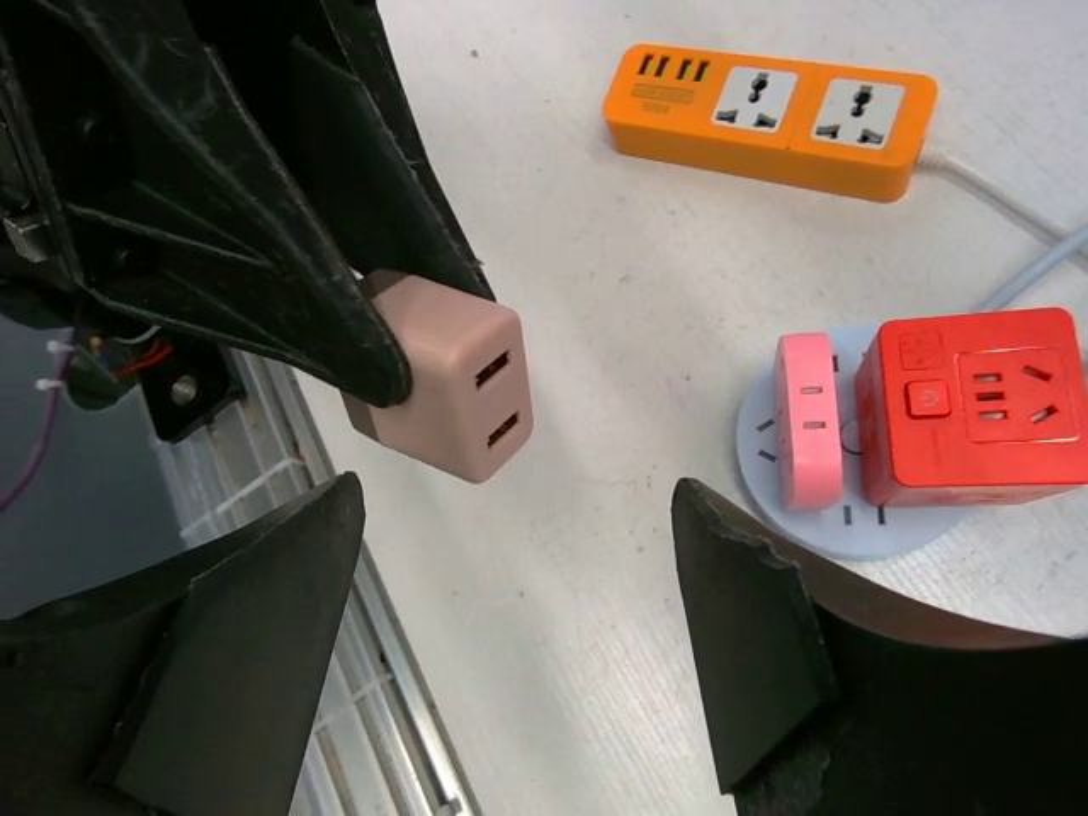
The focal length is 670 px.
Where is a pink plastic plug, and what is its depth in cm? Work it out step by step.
Position in the image: (810, 446)
Endpoints: (804, 333), (813, 510)
Span in the image = sqrt((813 - 804)^2 + (510 - 333)^2) = 177 px
Physical span ≈ 6.5 cm
Distance from the camera = focal length * physical span / span in the image = 670 * 6.5 / 177 = 24.6 cm
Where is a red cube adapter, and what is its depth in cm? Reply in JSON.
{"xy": [973, 403], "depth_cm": 21.7}
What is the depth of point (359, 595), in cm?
37.1
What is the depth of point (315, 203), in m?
0.174
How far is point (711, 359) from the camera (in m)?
0.339
